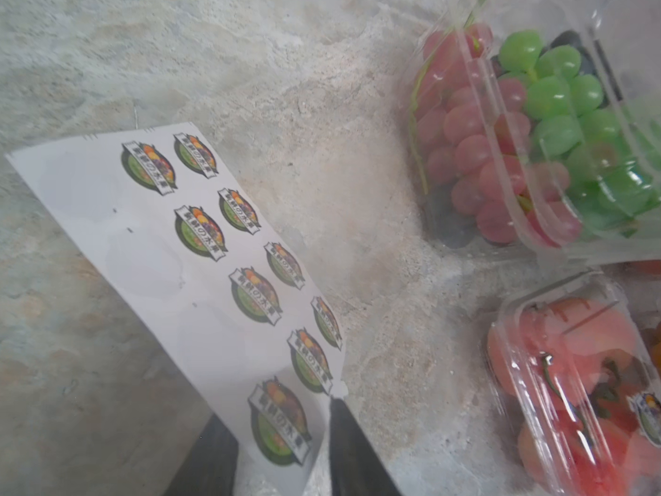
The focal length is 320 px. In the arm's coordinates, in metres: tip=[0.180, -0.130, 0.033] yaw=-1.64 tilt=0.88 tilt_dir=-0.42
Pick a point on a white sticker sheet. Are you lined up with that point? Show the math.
White sticker sheet: pixel (197, 267)
Going straight down, the gripper lands at: (285, 409)
Offset right in the image ≈ -0.030 m
Offset up in the image ≈ 0.038 m
Image right, in the arm's axes = (cos(yaw), sin(yaw)) = (cos(-1.64), sin(-1.64)) = (-0.069, -0.998)
Image up, in the arm's axes = (-sin(yaw), cos(yaw)) = (0.998, -0.069)
Move = offset right × image right + offset up × image up = -0.030 × (-0.069, -0.998) + 0.038 × (0.998, -0.069) = (0.040, 0.027) m
Target = tip + move = (0.180, -0.130) + (0.040, 0.027) = (0.220, -0.103) m
Distance to move = √(0.040² + 0.027²) = 0.048 m
Lined up (within 0.02 m)? 0.048 ≥ 0.02, so no
